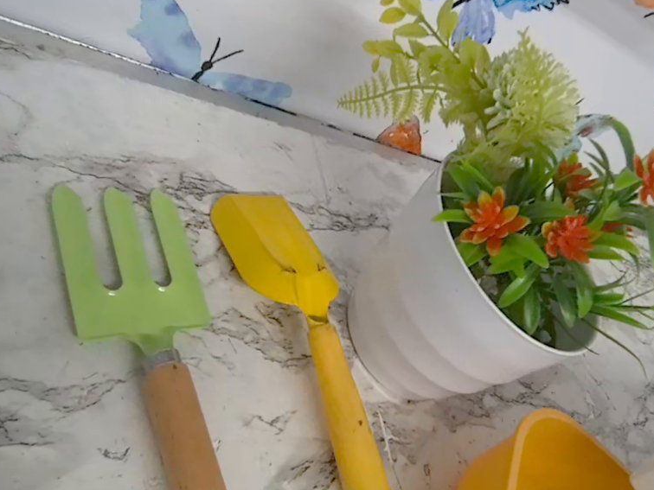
Operator: How far is point <140, 291> from where the picture was taken?
Robot: ~31.1 cm
Operator: Does point <264, 135> or point <413, 252> sit farther from the camera?
Robot: point <264, 135>
Operator: From this vantage point, how far off is point <525, 294>?
Robot: ~30.9 cm
Operator: Report the point-to-point distance between point <339, 434> and point <413, 252>.
Robot: ~10.1 cm
Operator: Any idea how far point <178, 233> is from point <304, 431>?
Robot: ~13.0 cm
